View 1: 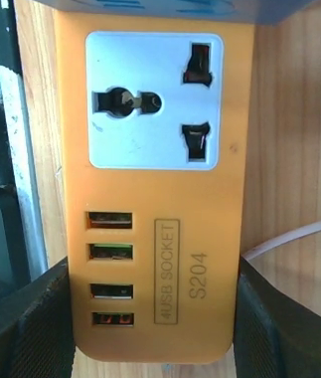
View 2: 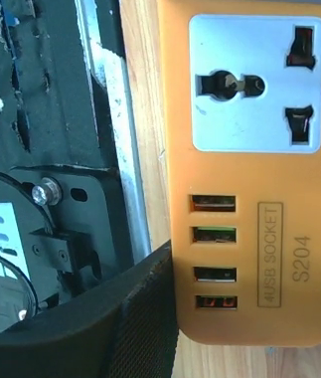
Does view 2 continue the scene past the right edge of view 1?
no

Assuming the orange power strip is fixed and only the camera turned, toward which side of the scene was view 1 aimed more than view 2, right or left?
right

